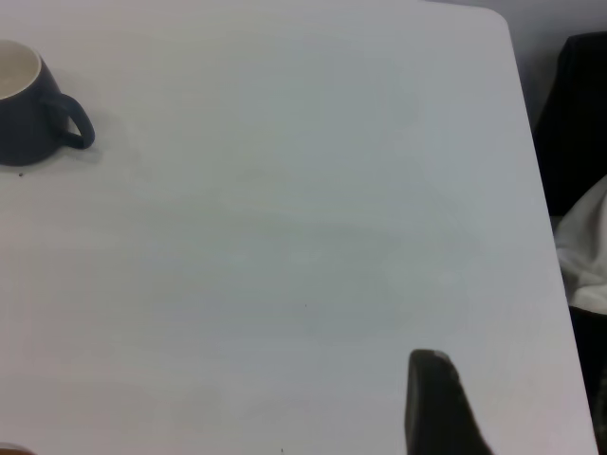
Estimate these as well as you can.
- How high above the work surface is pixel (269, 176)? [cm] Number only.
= 0.0
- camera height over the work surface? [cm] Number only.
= 47.2
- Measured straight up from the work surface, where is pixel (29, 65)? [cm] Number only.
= 7.8
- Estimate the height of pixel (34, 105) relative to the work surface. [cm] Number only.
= 7.4
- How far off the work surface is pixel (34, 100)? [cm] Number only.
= 7.8
